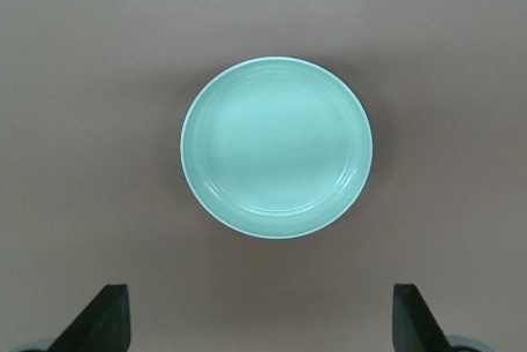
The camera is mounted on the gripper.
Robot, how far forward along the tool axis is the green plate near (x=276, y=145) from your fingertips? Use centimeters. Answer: 31.8cm forward.
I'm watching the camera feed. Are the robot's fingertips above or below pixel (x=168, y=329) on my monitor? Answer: Above.
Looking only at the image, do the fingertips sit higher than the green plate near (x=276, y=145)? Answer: No.
